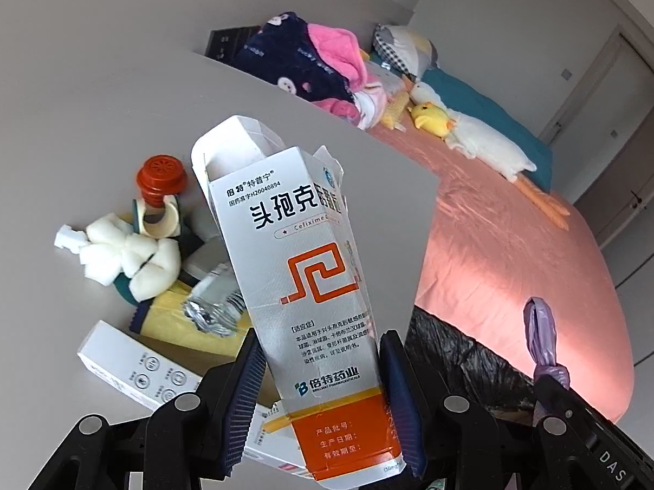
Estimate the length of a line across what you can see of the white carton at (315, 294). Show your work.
True size: about 3.9 cm
Endpoints: (251, 318), (362, 277)
Apparent size = sqrt((362 - 251)^2 + (318 - 277)^2) = 118 px
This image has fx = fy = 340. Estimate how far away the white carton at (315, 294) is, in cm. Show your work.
Depth = focal length * true size / apparent size = 340 * 3.9 / 118 = 11.2 cm
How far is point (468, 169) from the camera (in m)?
1.357
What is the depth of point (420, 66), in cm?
160.5
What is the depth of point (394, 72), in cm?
164.8
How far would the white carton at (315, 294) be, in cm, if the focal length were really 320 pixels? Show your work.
Depth = focal length * true size / apparent size = 320 * 3.9 / 118 = 10.6 cm
